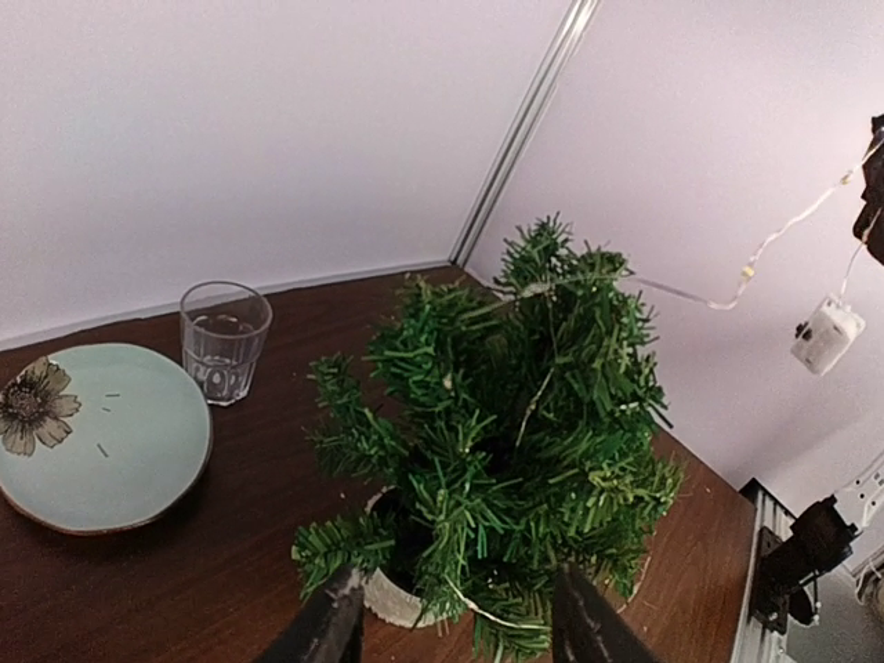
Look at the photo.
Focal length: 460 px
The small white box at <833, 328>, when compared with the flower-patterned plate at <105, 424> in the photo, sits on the right.
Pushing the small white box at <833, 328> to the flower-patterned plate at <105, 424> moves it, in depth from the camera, farther
